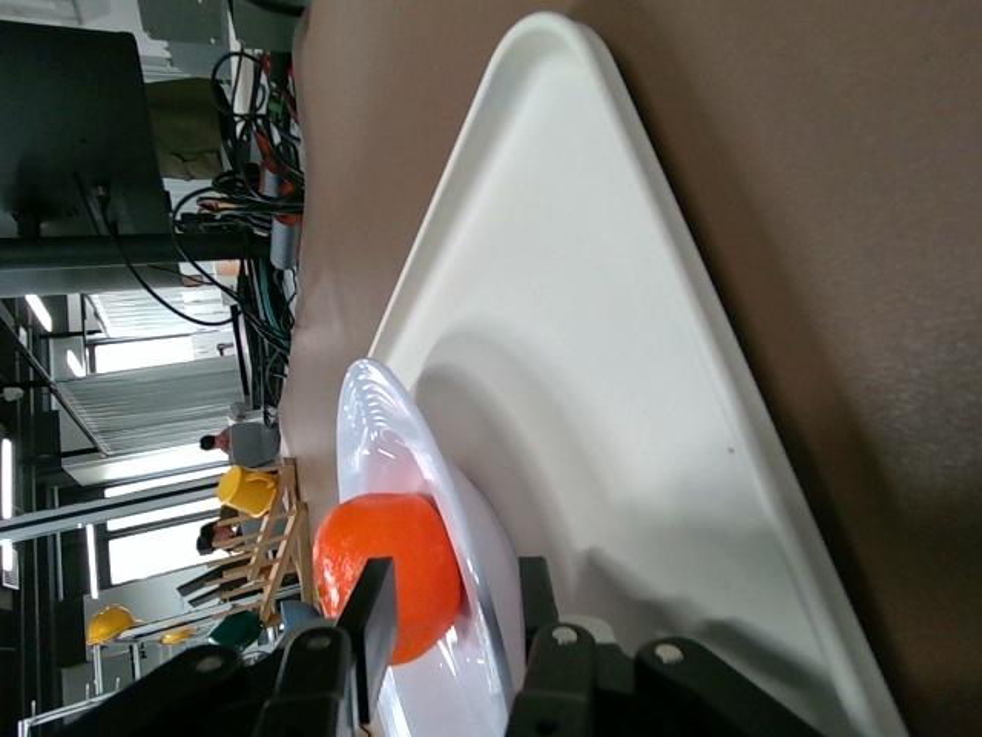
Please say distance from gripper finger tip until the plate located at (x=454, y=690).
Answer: Close to 14.0 cm.
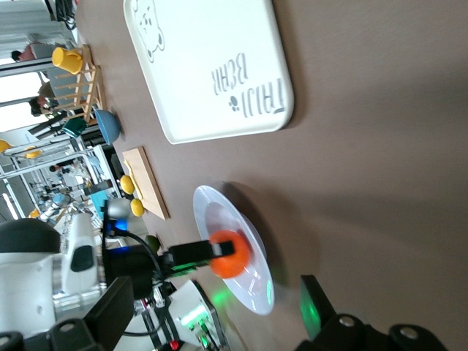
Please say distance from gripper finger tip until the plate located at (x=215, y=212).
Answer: Close to 31.7 cm.
